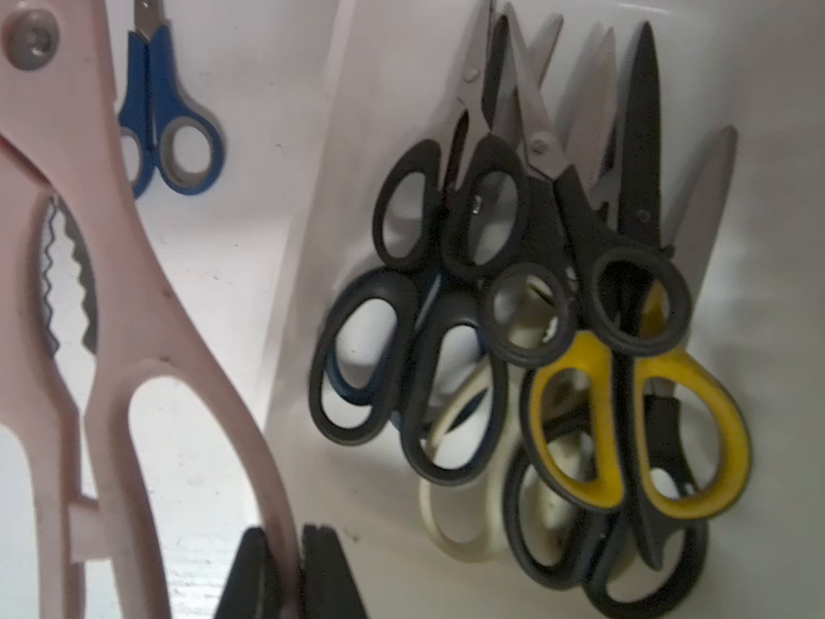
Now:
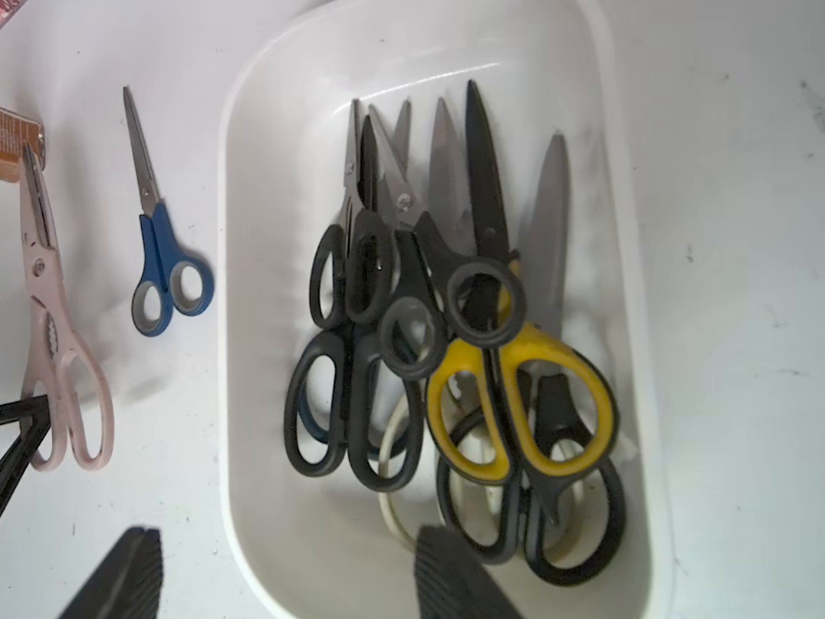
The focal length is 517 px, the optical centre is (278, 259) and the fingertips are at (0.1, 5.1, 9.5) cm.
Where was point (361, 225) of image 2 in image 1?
[485, 154]
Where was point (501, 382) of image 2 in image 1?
[630, 397]
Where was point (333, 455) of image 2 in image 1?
[376, 423]
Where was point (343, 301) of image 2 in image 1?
[437, 240]
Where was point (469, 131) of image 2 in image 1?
[633, 85]
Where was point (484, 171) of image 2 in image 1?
[647, 140]
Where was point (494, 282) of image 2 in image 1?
[638, 278]
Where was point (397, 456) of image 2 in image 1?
[458, 442]
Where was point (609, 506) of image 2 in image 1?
[685, 546]
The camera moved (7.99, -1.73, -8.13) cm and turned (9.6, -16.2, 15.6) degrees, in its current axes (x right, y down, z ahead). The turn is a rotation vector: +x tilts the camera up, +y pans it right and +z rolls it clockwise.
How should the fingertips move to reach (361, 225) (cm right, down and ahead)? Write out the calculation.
Match in image 1: (485, 154)
Lens distortion: small
Corrected for the turn = (485, 154) rotated by (-9.6, 16.2, -15.6) degrees = (638, 152)
Shift in x = 638 - 361 = 277 px
Pixels from centre = 638 - 278 = 360 px
Depth = (focal length × move right - pixels from centre × move ahead) / shift = (517 × 7.99 - 360 × (-8.13)) / 277 = (4130.83 - (-2926.8)) / 277 = 7057.63 / 277 = 25.5 cm
Right of the camera ≈ 4.1 cm
Down from the camera ≈ -1.5 cm
From the fingertips = (right, down, depth) - fingertips = (4.1, -1.5, 25.5) - (0.1, 5.1, 9.5) = (4.0, -6.6, 16.0) cm
Between the fingers? no
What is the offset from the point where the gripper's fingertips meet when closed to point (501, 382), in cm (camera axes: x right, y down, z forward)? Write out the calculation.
Match in image 1: (630, 397)
Lens distortion: small
Corrected for the turn = (630, 397) rotated by (-9.6, 16.2, -15.6) degrees = (987, 390)
Shift in x = 987 - 501 = 486 px
Pixels from centre = 987 - 278 = 709 px
Depth = (focal length × move right - pixels from centre × move ahead) / shift = (517 × 7.99 - 709 × (-8.13)) / 486 = (4130.83 - (-5764.17)) / 486 = 9895 / 486 = 20.4 cm
Right of the camera ≈ 8.8 cm
Down from the camera ≈ 4.5 cm
From the fingertips = (right, down, depth) - fingertips = (8.8, 4.5, 20.4) - (0.1, 5.1, 9.5) = (8.7, -0.6, 10.9) cm
Between the fingers? no
